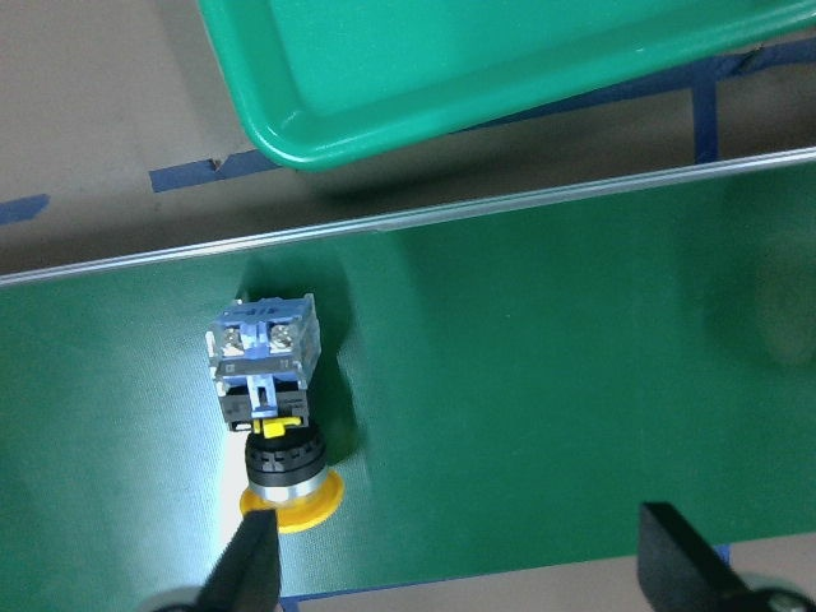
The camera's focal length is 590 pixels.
With respect to the gripper tips, the lateral displacement of the green tray located at (335, 82) is 4.4 centimetres to the left.
The forward distance from the fingertips along the gripper's pointing direction to the green tray located at (335, 82) is 11.2 centimetres.
